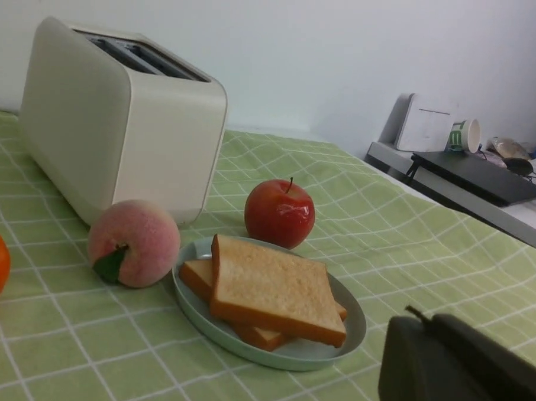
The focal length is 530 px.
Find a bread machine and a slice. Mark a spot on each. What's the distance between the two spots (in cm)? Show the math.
Bread machine: pixel (123, 113), depth ≈ 44.7 cm
Slice: pixel (273, 293), depth ≈ 44.5 cm
Difference in the image plane ≈ 19.6 cm
Depth difference = 44.7 − 44.5 = 0.2 cm
Straight-line distance = √(difference in the image plane² + depth difference²) = √(19.6² + 0.2²) = 19.6 cm
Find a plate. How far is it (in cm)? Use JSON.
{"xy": [304, 355], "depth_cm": 43.4}
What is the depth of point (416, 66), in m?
1.27
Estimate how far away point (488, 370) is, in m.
0.09
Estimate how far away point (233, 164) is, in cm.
83.4
